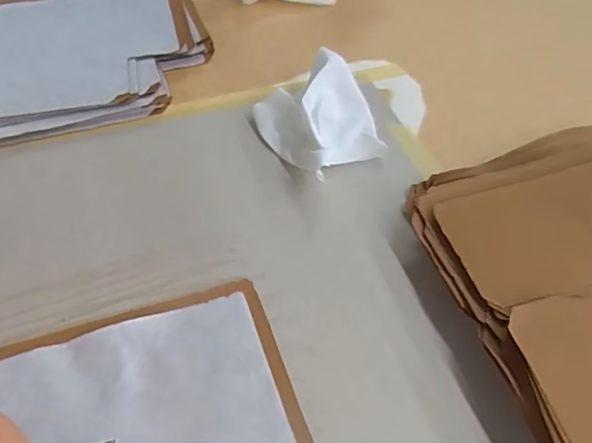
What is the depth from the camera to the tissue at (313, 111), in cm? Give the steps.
Edges: (319, 49), (374, 159)
Physical size parallel to the image plane: about 9.3 cm
Size in pixels = sqrt((374 - 319)^2 + (159 - 49)^2) = 123 px
Focal length: about 510 px
Distance = focal length * physical size / size in pixels = 510 * 9.3 / 123 = 38.6 cm
